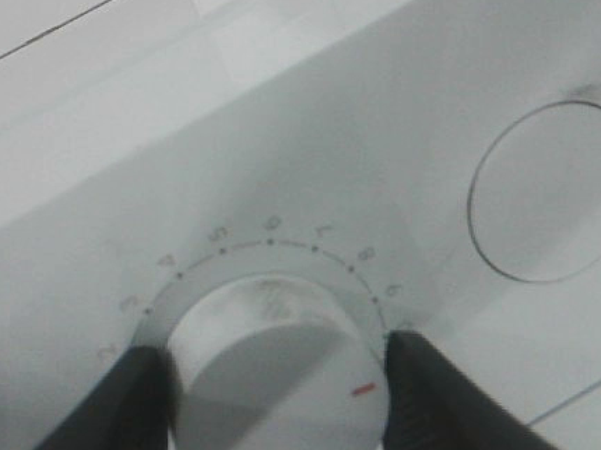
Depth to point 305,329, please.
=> Estimated at 10.8 cm.
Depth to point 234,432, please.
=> Estimated at 11.0 cm.
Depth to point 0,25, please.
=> Estimated at 37.9 cm.
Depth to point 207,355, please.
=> Estimated at 10.7 cm.
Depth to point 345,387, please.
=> Estimated at 11.3 cm.
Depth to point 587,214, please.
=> Estimated at 13.7 cm.
